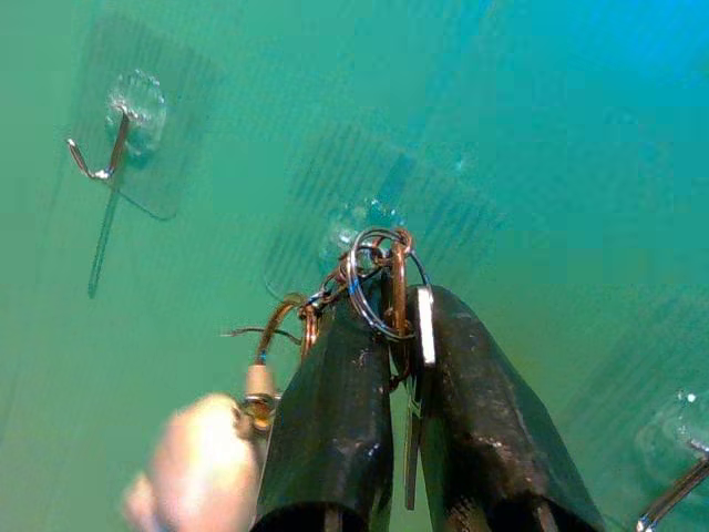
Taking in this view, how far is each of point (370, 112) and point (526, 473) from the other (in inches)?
3.97

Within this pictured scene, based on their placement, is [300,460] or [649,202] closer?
[300,460]

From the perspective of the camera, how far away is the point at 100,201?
0.173 meters

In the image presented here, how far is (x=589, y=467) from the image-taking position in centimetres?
12.0

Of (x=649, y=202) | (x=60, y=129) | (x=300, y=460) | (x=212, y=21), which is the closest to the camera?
(x=300, y=460)

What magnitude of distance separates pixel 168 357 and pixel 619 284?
0.155 m

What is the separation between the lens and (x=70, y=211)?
7.11 inches

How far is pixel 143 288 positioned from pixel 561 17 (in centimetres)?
16.2

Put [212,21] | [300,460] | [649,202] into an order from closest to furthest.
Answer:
[300,460], [649,202], [212,21]

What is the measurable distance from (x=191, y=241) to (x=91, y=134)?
0.192 ft

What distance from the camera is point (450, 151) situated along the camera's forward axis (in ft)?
0.397

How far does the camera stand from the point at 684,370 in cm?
10.8

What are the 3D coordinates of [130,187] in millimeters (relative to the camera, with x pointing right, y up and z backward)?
(-84, 28, -166)

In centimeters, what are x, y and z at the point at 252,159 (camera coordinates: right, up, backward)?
(-3.3, 3.3, -14.5)

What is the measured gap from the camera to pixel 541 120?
111 millimetres

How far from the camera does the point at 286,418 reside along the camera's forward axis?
0.066m

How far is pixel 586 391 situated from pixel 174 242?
141mm

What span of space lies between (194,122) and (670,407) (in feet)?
0.530

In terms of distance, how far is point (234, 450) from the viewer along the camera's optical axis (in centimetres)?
9.1

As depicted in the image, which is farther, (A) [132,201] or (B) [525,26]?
(A) [132,201]

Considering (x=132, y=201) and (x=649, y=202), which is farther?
(x=132, y=201)

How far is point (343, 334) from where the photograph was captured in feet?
0.255

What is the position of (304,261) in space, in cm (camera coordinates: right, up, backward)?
(-1.6, 0.0, -14.4)
